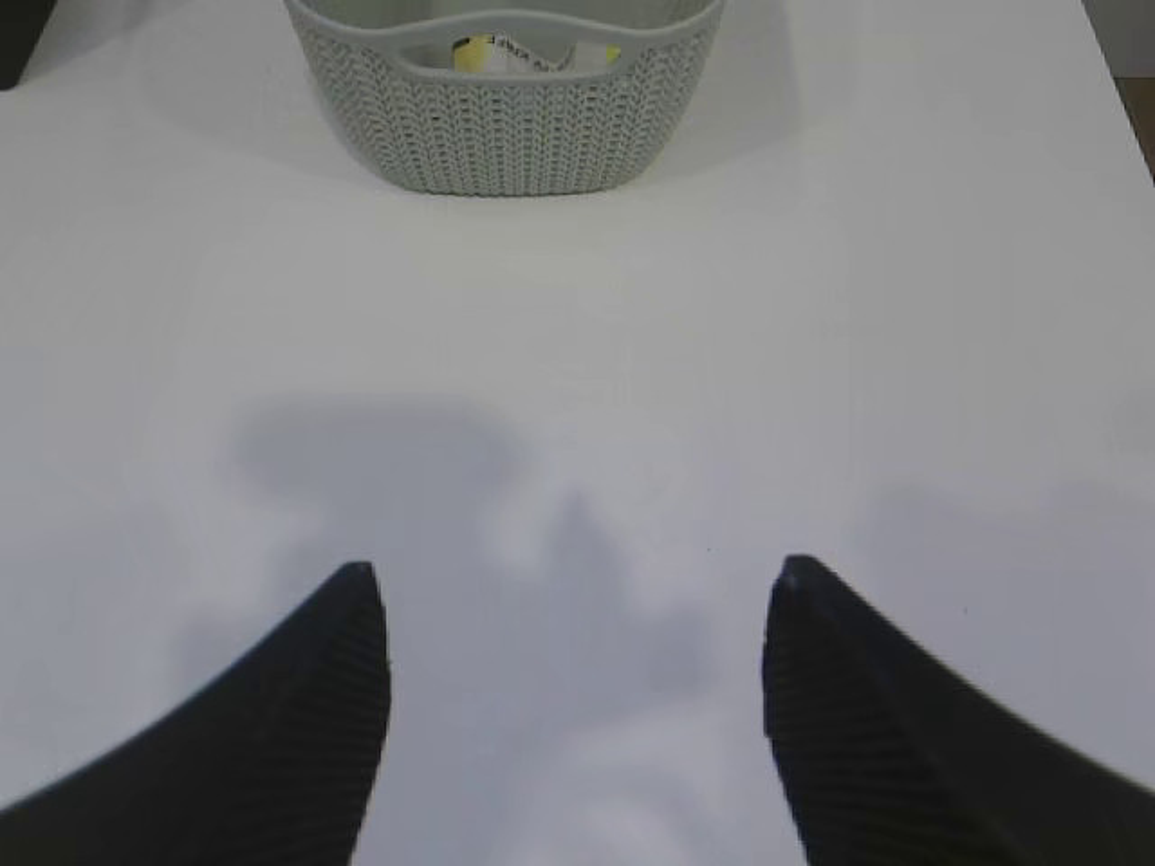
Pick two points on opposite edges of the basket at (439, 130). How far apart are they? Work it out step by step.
Actual span ≈ 13.0 cm
Edges: (327, 98), (690, 98)
Span in pixels = 690 − 327 = 363 px
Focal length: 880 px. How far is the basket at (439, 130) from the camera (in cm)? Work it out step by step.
Depth = focal length × actual span ÷ span in pixels = 880 × 13.0 ÷ 363 = 31.5 cm
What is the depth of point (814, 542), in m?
0.301
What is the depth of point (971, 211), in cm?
36.7
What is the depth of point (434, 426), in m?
0.313
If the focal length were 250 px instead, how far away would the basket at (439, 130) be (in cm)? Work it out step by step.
Depth = focal length × actual span ÷ span in pixels = 250 × 13.0 ÷ 363 = 9.0 cm
